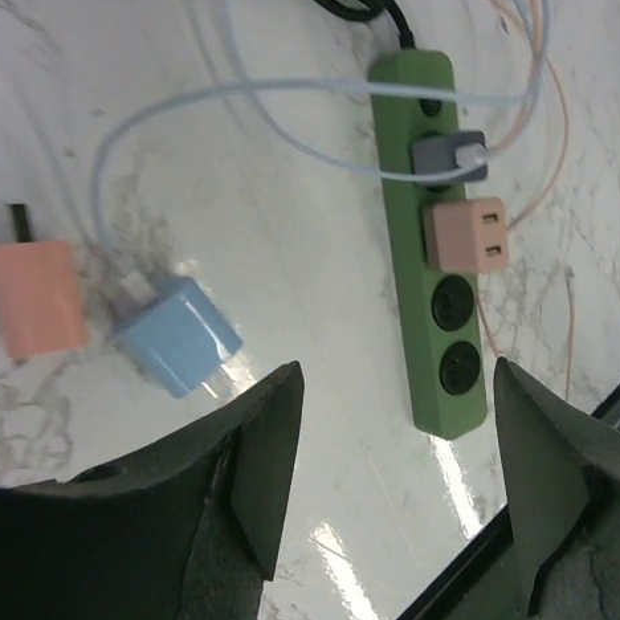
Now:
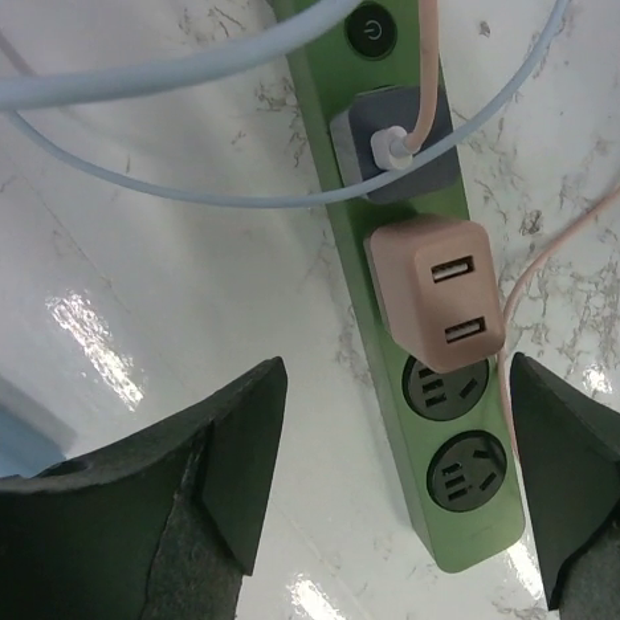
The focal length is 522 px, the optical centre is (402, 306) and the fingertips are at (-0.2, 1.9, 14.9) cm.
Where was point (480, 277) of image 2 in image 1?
[499, 226]
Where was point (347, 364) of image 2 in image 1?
[386, 301]
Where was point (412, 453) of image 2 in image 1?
[432, 351]
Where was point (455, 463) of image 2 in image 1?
[454, 359]
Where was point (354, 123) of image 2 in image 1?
[448, 141]
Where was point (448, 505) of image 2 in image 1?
[450, 388]
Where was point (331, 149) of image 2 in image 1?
[409, 157]
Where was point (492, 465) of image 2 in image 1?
[472, 365]
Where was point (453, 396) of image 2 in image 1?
[455, 315]
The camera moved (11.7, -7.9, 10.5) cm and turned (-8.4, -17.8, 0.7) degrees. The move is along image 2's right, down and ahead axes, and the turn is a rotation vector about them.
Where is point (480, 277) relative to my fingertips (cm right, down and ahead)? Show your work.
In image 1: (499, 226)
Lens distortion: small
Without the rotation = (499, 226) rotated by (8.4, 17.8, -0.7) degrees = (689, 127)
Disparity in x = 689 − 480 = 209 px
Pixels from centre = 689 − 402 = 287 px
Depth = (focal length × move right − pixels from centre × move ahead) ÷ disparity = (522 × 11.7 − 287 × 10.5) ÷ 209 = (6107.4 − 3013.5) ÷ 209 = 3093.9 ÷ 209 = 14.8 cm
Right of the camera = (x − centre x) × depth ÷ focal length = (480 − 402) × 14.8 ÷ 522 = 2.2 cm
Down from the camera = (y − centre y) × depth ÷ focal length = (277 − 306) × 14.8 ÷ 522 = -0.8 cm
Offset = (right, down, depth) − fingertips = (2.2, -0.8, 14.8) − (-0.2, 1.9, 14.9) = (2.4, -2.7, -0.1) cm
If I closed now, would that point be between the fingertips? no
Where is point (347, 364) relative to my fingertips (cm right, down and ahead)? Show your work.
In image 1: (386, 301)
Lens distortion: small
Without the rotation = (386, 301) rotated by (8.4, 17.8, -0.7) degrees = (553, 221)
Disparity in x = 553 − 347 = 206 px
Pixels from centre = 553 − 402 = 151 px
Depth = (focal length × move right − pixels from centre × move ahead) ÷ disparity = (522 × 11.7 − 151 × 10.5) ÷ 206 = (6107.4 − 1585.5) ÷ 206 = 4521.9 ÷ 206 = 22.0 cm
Right of the camera = (x − centre x) × depth ÷ focal length = (347 − 402) × 22.0 ÷ 522 = -2.3 cm
Down from the camera = (y − centre y) × depth ÷ focal length = (364 − 306) × 22.0 ÷ 522 = 2.4 cm
Offset = (right, down, depth) − fingertips = (-2.3, 2.4, 22.0) − (-0.2, 1.9, 14.9) = (-2.1, 0.5, 7.1) cm
If I closed now, would that point be between the fingertips? no
